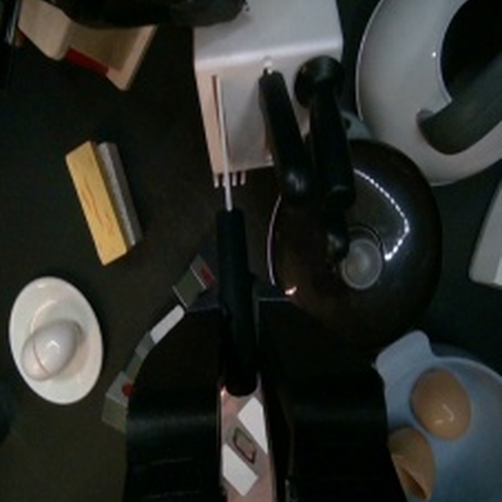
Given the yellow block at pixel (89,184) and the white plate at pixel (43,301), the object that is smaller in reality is the yellow block.
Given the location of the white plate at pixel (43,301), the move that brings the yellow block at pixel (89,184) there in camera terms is 2.6 inches to the left, 3.1 inches down and 2.1 inches forward.
